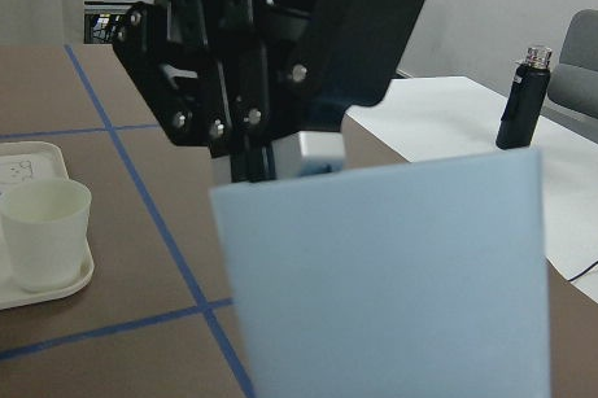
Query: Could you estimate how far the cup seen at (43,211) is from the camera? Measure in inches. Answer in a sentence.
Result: The distance from the camera to the cup seen at (43,211) is 22 inches.
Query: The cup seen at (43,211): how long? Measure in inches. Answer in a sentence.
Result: The overall length of the cup seen at (43,211) works out to 4 inches.
